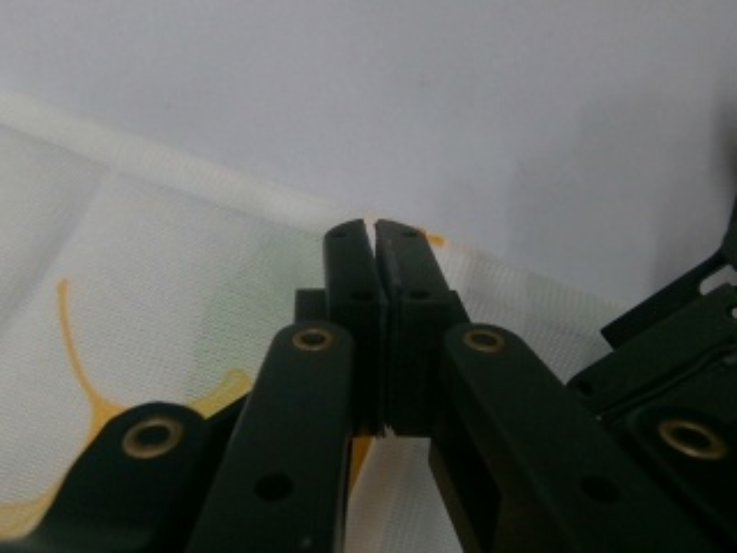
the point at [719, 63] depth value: 6.4 inches
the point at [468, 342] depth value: 2.6 inches
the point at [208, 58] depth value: 5.4 inches
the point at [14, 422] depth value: 3.7 inches
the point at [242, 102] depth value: 5.2 inches
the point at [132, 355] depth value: 4.1 inches
